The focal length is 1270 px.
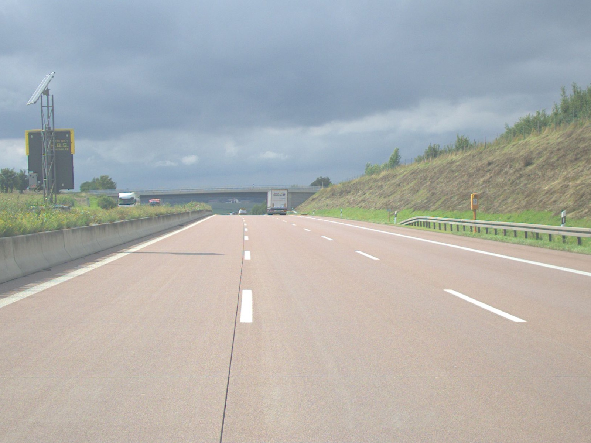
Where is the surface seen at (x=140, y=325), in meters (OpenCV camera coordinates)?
(-1.87, 1.25, 15.27)

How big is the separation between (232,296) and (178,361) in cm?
799

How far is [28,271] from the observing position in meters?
25.2

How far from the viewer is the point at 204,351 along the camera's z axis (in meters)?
12.7

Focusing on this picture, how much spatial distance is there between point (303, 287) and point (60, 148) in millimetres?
19027

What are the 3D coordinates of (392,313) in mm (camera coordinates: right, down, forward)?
(1312, 1236, 17096)

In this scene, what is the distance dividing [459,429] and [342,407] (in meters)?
1.08

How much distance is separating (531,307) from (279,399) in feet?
31.1

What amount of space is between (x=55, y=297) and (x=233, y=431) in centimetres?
1181

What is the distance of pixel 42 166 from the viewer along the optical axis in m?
39.6

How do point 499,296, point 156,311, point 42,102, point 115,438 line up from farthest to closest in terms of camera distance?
point 42,102 > point 499,296 > point 156,311 > point 115,438

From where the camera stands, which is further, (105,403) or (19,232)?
(19,232)

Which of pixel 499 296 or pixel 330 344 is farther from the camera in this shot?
pixel 499 296

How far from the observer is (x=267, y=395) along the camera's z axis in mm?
9899

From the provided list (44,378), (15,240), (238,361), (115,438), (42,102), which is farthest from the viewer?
(42,102)

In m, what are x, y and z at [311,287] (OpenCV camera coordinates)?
(0.29, 1.15, 22.03)

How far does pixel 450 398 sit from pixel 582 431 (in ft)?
5.19

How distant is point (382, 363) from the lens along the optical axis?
1188 cm

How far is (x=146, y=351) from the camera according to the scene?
1269 centimetres

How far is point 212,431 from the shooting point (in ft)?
27.3

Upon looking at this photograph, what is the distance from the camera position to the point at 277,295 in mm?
20031

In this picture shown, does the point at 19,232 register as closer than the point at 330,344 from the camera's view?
No

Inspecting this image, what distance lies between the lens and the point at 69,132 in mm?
39675
